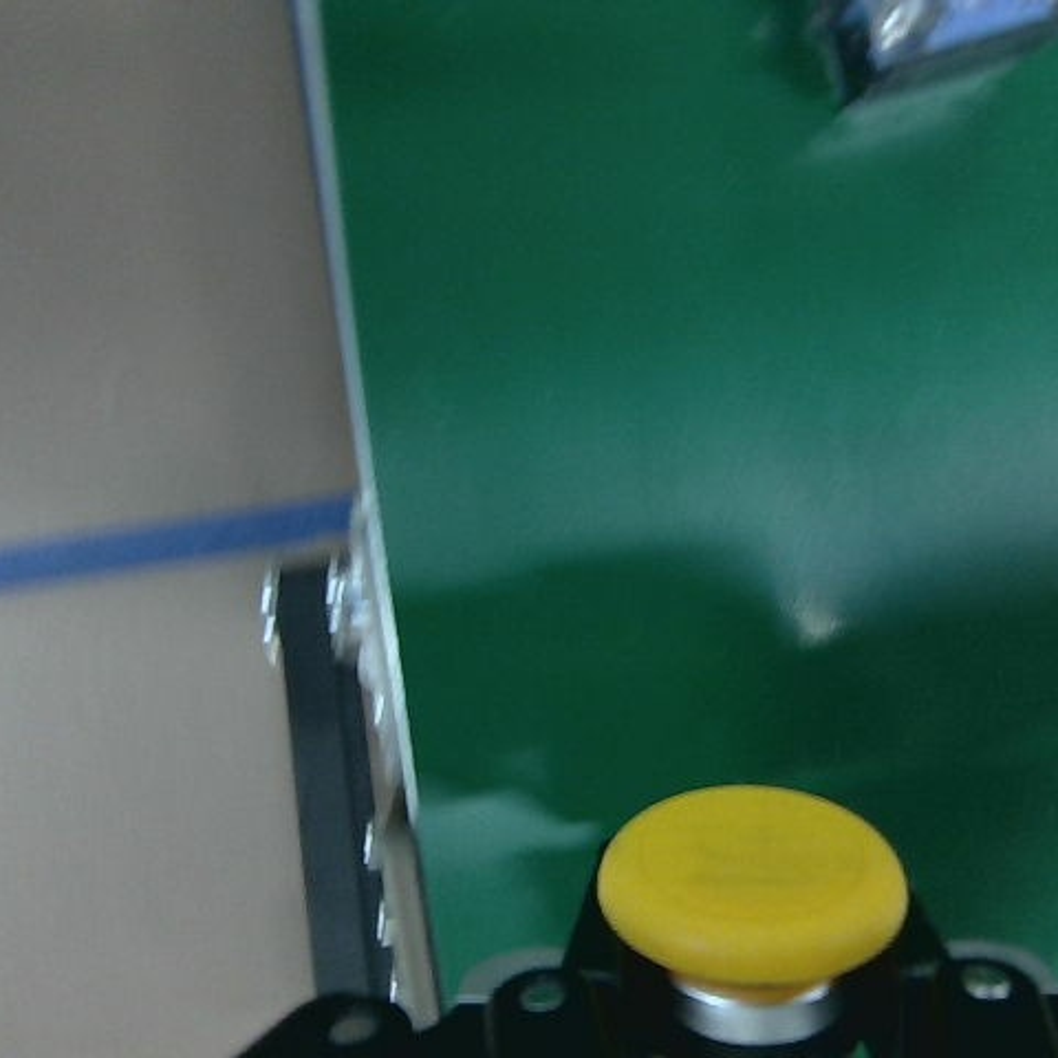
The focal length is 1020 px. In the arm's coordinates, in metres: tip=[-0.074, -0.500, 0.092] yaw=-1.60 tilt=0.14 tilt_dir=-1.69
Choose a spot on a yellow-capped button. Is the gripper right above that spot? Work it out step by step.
Yellow-capped button: at (752, 884)
Going straight down, the gripper lands at: (737, 899)
Error right in the image ≈ -0.001 m
Error up in the image ≈ 0.012 m
Image right, in the arm's axes = (cos(yaw), sin(yaw)) = (cos(-1.60), sin(-1.60)) = (-0.029, -1.000)
Image up, in the arm's axes = (-sin(yaw), cos(yaw)) = (1.000, -0.029)
Move = error right * image right + error up * image up = -0.001 * (-0.029, -1.000) + 0.012 * (1.000, -0.029) = (0.012, 0.001) m
Goal = tip + move = (-0.074, -0.500) + (0.012, 0.001) = (-0.062, -0.499) m
Distance to move = sqrt(0.012^2 + 0.001^2) = 0.012 m
Lined up (within 0.02 m)? 0.012 < 0.02, so yes
